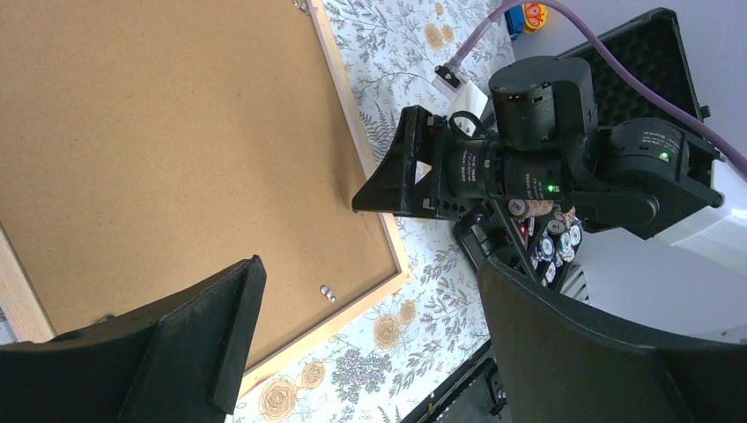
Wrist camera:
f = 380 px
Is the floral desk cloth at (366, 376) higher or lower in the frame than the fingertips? Lower
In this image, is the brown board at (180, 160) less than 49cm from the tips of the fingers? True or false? True
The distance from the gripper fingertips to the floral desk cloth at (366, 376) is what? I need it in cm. 32.5cm
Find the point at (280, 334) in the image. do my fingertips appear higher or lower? Higher
